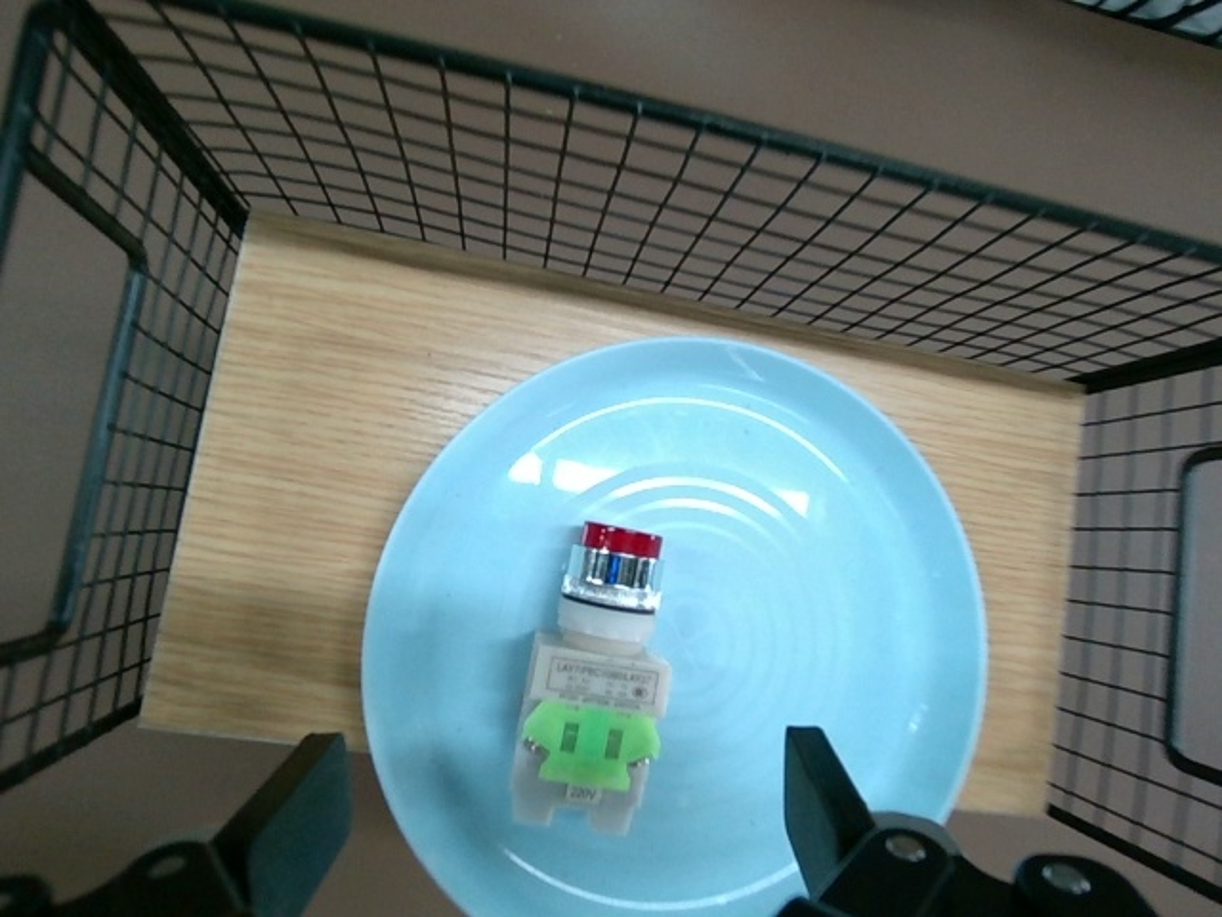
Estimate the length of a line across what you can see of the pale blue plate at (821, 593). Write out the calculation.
Real size ≈ 18.1 cm
Opposite edges: (367, 627), (984, 627)
Apparent size = 984 − 367 = 617 px
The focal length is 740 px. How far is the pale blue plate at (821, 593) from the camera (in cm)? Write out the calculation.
Distance = focal length × real size / apparent size = 740 × 18.1 / 617 = 21.7 cm
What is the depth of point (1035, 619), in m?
0.251
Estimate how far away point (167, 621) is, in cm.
20.3
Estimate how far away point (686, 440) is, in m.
0.227
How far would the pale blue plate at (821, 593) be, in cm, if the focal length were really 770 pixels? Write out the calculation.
Distance = focal length × real size / apparent size = 770 × 18.1 / 617 = 22.6 cm
